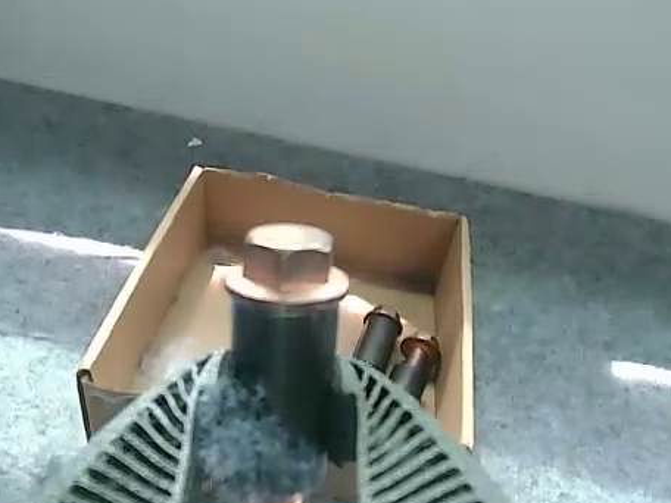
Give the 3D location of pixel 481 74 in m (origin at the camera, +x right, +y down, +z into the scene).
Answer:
(0.098, -0.119, 0.447)

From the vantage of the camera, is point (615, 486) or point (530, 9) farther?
point (530, 9)

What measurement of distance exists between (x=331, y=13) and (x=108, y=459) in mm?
397

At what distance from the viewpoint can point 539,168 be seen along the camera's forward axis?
480 millimetres

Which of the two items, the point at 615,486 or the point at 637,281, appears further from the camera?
the point at 637,281

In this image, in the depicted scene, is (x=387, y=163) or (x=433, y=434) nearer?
(x=433, y=434)

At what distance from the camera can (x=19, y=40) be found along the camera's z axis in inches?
19.49

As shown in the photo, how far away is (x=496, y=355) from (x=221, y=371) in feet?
0.89

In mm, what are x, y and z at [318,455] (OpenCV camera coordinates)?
(-3, 34, 110)

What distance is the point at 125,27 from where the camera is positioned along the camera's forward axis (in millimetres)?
473

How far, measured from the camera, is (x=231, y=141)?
48.9 cm

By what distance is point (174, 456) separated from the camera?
0.313ft

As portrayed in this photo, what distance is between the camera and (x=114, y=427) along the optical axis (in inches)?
3.89

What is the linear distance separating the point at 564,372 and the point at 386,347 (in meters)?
0.10

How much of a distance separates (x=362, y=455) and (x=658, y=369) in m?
0.32

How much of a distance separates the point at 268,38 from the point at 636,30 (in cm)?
23.6

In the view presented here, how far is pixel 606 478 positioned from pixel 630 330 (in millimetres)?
109

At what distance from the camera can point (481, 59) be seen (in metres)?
0.44

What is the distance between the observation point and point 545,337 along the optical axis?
37.1cm

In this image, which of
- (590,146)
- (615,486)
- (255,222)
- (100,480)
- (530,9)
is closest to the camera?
(100,480)

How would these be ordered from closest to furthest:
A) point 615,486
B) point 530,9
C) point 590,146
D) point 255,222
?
1. point 615,486
2. point 255,222
3. point 530,9
4. point 590,146

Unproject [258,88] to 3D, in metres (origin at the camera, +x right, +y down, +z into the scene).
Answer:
(-0.056, -0.119, 0.483)

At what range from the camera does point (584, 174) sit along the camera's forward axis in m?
0.48
